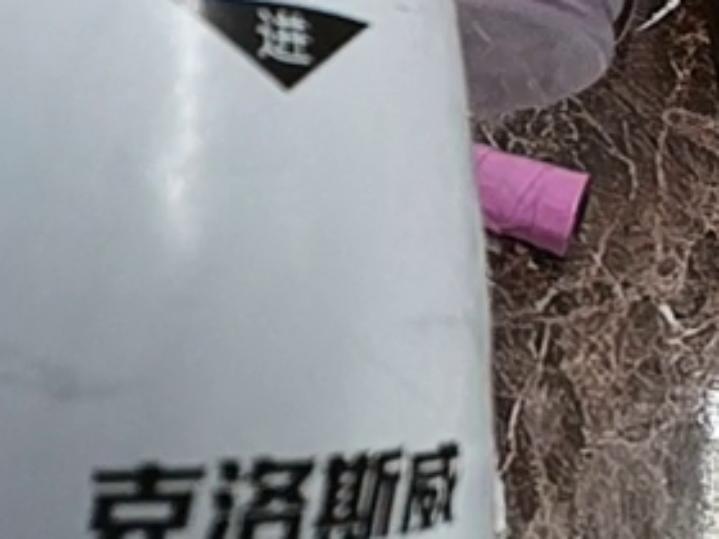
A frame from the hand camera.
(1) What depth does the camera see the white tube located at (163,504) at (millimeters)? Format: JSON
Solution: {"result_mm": 45}
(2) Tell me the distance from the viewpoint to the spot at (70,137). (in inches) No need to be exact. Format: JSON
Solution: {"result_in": 2}
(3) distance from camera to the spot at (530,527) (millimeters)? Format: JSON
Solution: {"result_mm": 252}
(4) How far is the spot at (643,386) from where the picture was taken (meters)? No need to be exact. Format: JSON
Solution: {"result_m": 0.27}
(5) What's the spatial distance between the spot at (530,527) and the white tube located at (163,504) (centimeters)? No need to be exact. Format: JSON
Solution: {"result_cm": 22}
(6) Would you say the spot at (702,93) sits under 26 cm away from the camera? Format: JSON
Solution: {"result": false}
